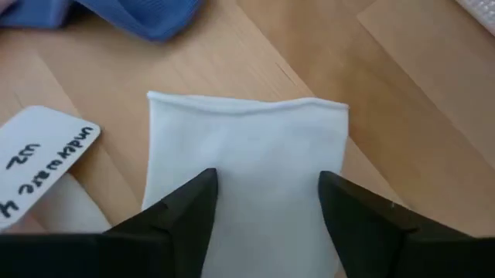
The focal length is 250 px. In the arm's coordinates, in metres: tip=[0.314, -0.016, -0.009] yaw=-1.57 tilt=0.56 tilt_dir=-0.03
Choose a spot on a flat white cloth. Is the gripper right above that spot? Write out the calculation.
Flat white cloth: at (247, 147)
Going straight down, the gripper lands at: (268, 181)
Gap right in the image ~ -0.009 m
Gap up in the image ~ 0.015 m
Image right, in the arm's axes = (cos(yaw), sin(yaw)) = (cos(-1.57), sin(-1.57)) = (0.001, -1.000)
Image up, in the arm's axes = (-sin(yaw), cos(yaw)) = (1.000, 0.001)
Move = gap right * image right + gap up * image up = -0.009 * (0.001, -1.000) + 0.015 * (1.000, 0.001) = (0.015, 0.009) m
Target = tip + move = (0.314, -0.016) + (0.015, 0.009) = (0.329, -0.007) m
Distance to move = sqrt(0.015**2 + 0.009**2) = 0.017 m
Lined up (within 0.02 m)? 0.017 < 0.02, so yes
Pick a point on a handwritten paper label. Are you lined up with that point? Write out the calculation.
Handwritten paper label: at (46, 161)
Going straight down, the gripper lands at: (268, 181)
Gap right in the image ~ -0.092 m
Gap up in the image ~ 0.007 m
Image right, in the arm's axes = (cos(yaw), sin(yaw)) = (cos(-1.57), sin(-1.57)) = (0.001, -1.000)
Image up, in the arm's axes = (-sin(yaw), cos(yaw)) = (1.000, 0.001)
Move = gap right * image right + gap up * image up = -0.092 * (0.001, -1.000) + 0.007 * (1.000, 0.001) = (0.007, 0.092) m
Target = tip + move = (0.314, -0.016) + (0.007, 0.092) = (0.321, 0.076) m
Distance to move = sqrt(0.007**2 + 0.092**2) = 0.092 m
Lined up (within 0.02 m)? 0.092 >= 0.02, so no
